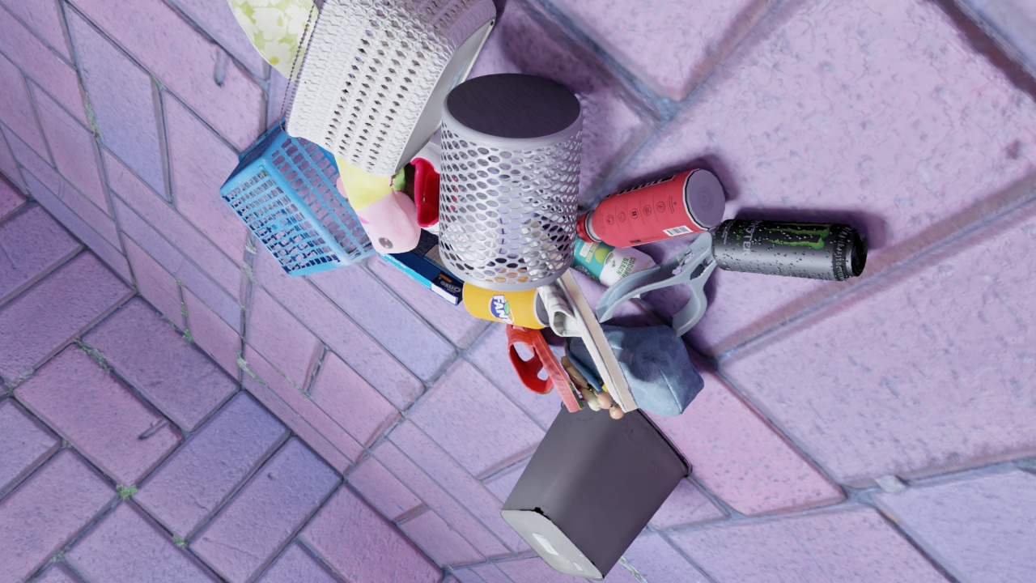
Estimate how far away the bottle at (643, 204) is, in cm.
79.1
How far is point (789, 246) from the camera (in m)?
0.683
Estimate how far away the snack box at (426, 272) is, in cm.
111.2
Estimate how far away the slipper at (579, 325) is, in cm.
90.3
